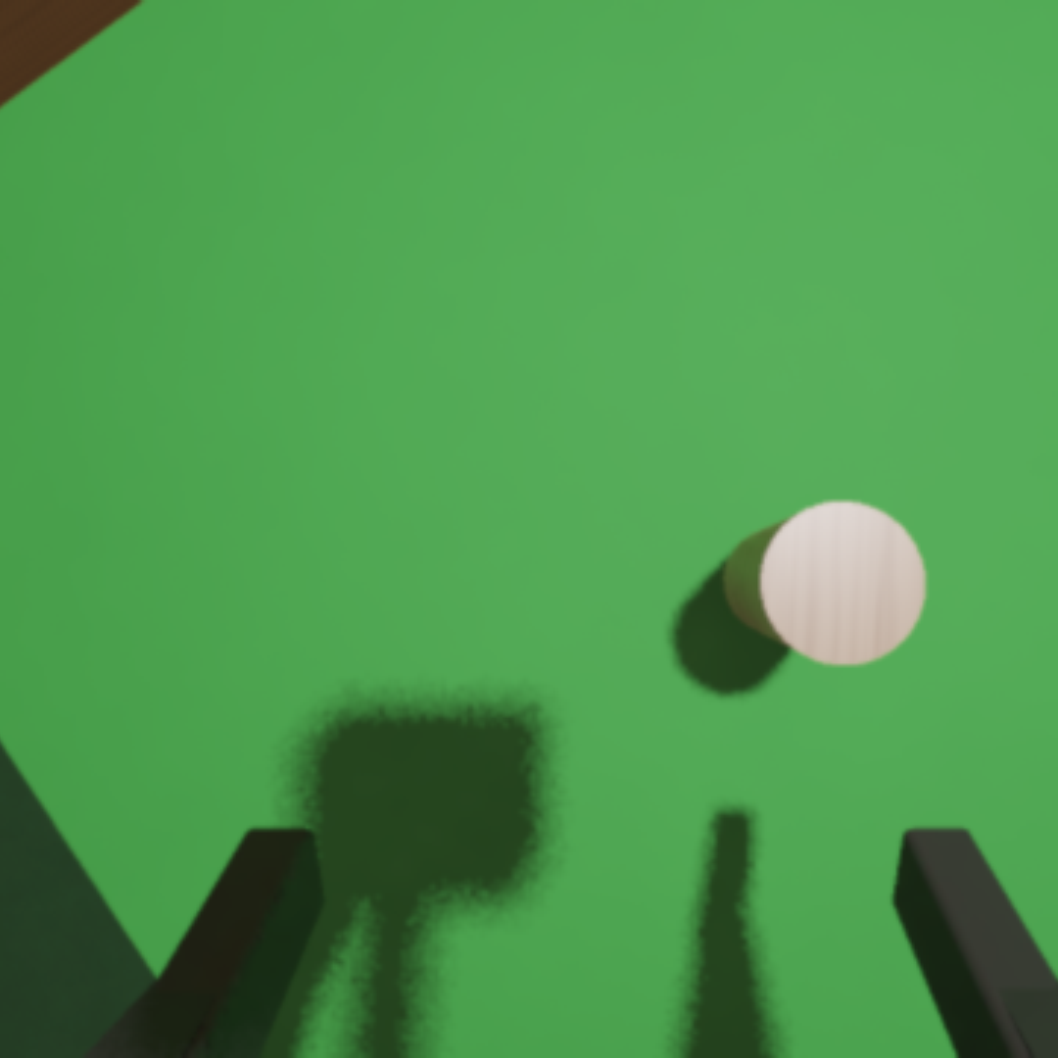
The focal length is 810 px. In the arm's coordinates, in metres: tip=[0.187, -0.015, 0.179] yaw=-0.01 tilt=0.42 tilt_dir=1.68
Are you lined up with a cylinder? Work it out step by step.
Cylinder: at (830, 583)
Spot straight below the gripper: (629, 727)
Gap right in the picture ≈ 0.035 m
Gap up in the picture ≈ 0.036 m
Picture right, in the arm's axes = (cos(yaw), sin(yaw)) = (cos(-0.01), sin(-0.01)) = (1.000, -0.010)
Picture up, in the arm's axes = (-sin(yaw), cos(yaw)) = (0.010, 1.000)
Move = gap right * picture right + gap up * picture up = 0.035 * (1.000, -0.010) + 0.036 * (0.010, 1.000) = (0.035, 0.036) m
Goal = tip + move = (0.187, -0.015) + (0.035, 0.036) = (0.222, 0.021) m
Length of the move = sqrt(0.035^2 + 0.036^2) = 0.050 m
Lined up (within 0.02 m)? 0.050 >= 0.02, so no
